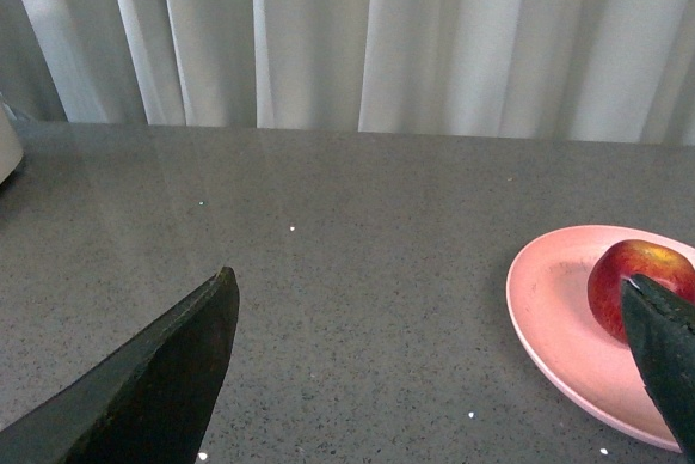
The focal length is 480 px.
**Is the separation between the apple at (629, 257) and the tool tip below 50 cm?
(1) Yes (2) No**
(1)

